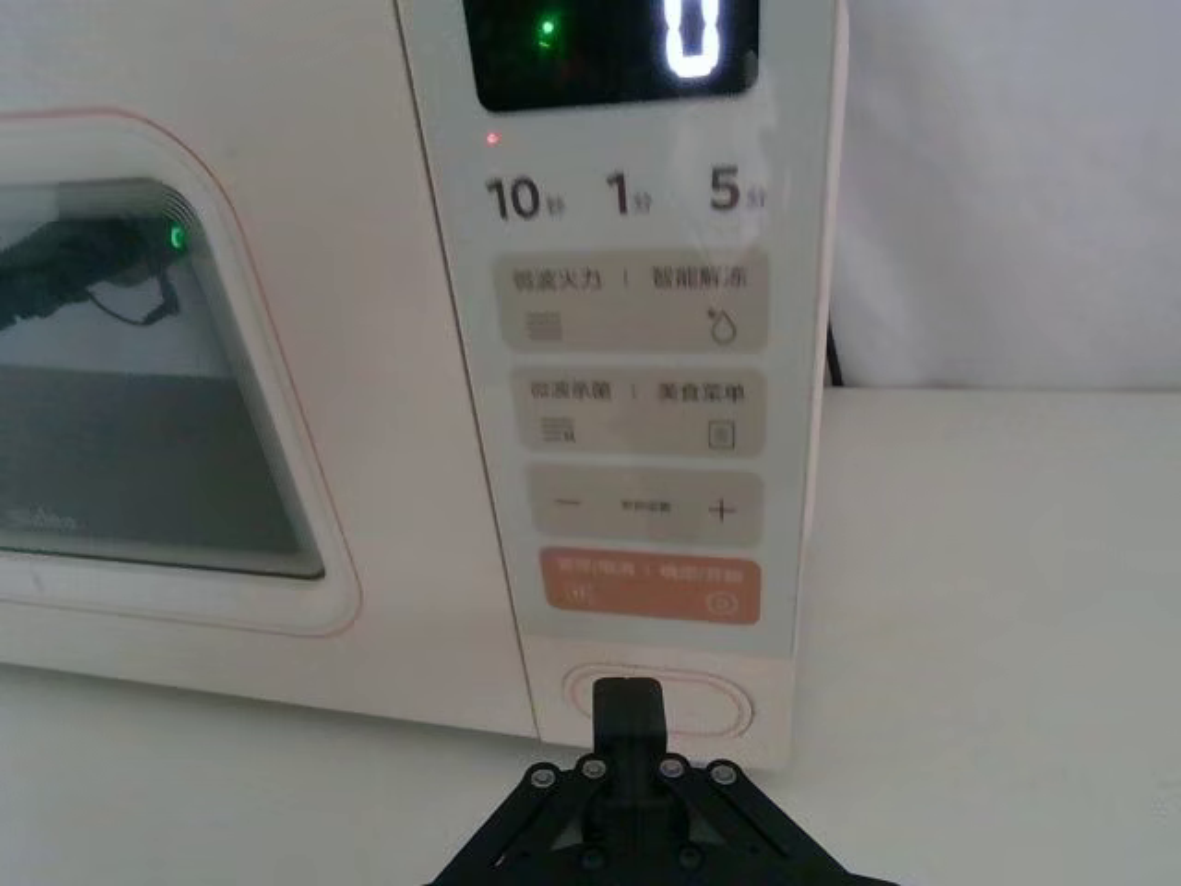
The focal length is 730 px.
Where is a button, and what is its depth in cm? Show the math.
Pixel: (584, 502)
Edges: (533, 502), (761, 510)
Apparent span = √((761 - 533)² + (510 - 502)²) = 228 px
Physical span ≈ 5.7 cm
Depth = focal length × physical span / apparent span = 730 × 5.7 / 228 = 18.2 cm
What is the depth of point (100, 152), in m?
0.16
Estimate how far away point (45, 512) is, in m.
0.25
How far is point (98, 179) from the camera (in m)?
0.17
